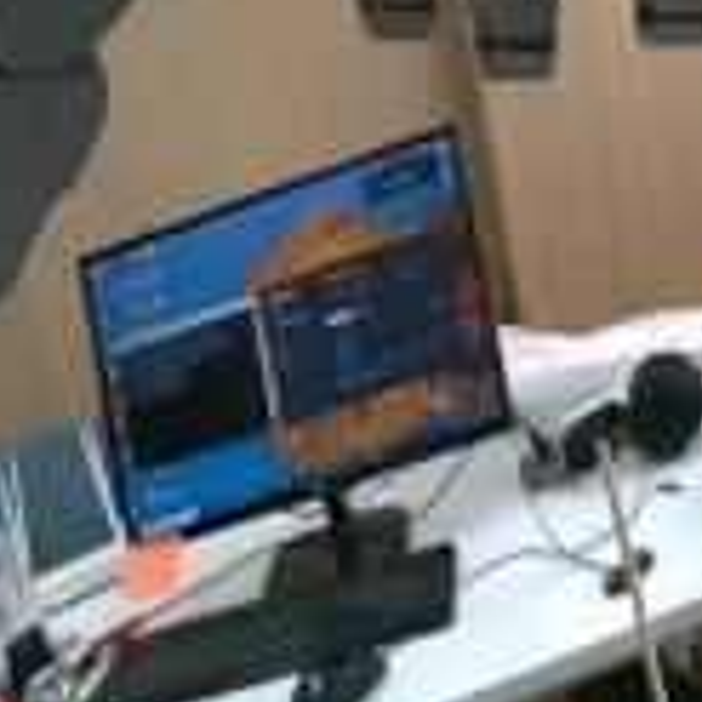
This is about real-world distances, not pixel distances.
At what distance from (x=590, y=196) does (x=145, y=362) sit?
1.904 metres

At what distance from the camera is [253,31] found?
8.937ft

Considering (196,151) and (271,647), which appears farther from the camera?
(196,151)

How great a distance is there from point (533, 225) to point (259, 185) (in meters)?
0.943

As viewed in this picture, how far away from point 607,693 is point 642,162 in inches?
76.06

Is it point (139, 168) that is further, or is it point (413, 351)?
point (139, 168)

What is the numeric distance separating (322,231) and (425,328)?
17.4 cm

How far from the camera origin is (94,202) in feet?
8.900

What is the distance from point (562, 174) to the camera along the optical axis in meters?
2.605

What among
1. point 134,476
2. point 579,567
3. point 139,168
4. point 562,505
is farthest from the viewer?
point 139,168

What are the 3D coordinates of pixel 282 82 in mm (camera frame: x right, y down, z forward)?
(-232, -701, 2729)

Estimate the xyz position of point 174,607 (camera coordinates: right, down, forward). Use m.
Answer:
(-0.251, 0.278, 1.165)

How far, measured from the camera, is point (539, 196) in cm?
260.2

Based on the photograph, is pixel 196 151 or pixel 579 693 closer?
pixel 579 693

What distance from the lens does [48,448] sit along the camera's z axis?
2.591 m

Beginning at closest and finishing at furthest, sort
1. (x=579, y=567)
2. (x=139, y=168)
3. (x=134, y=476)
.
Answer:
(x=579, y=567) → (x=134, y=476) → (x=139, y=168)

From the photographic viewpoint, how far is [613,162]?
2.620m

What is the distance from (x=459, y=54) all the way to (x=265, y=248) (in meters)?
1.838

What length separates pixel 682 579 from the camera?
0.749 metres

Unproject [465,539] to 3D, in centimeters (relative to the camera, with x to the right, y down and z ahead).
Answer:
(15.0, 18.4, 101.5)

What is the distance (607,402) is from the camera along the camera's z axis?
1145 millimetres

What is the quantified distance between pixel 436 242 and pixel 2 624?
0.733 meters

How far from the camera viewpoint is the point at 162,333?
3.674ft
